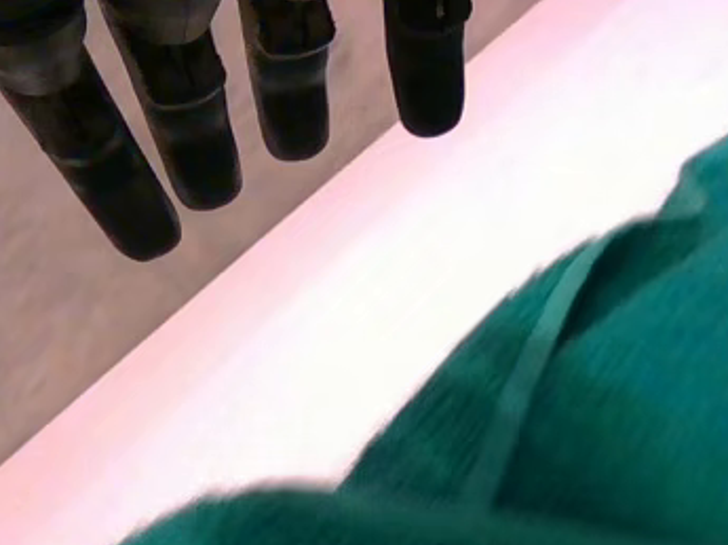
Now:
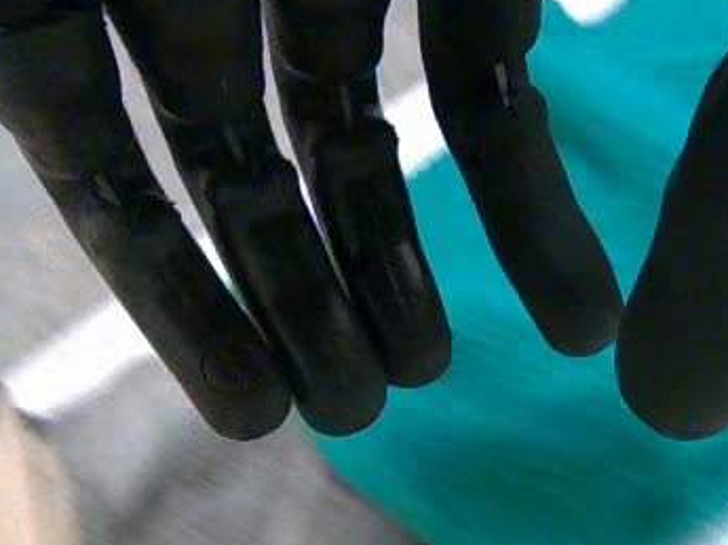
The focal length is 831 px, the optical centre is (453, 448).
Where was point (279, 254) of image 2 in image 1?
moved
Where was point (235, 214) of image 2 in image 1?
moved
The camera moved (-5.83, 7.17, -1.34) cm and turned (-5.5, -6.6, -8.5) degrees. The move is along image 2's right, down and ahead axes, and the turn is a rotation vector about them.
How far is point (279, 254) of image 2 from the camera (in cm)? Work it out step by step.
In image 1: it moved, so can't triangulate
Estimated depth ≈ 12.4 cm
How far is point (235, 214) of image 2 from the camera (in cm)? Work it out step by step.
In image 1: it moved, so can't triangulate
Estimated depth ≈ 12.4 cm
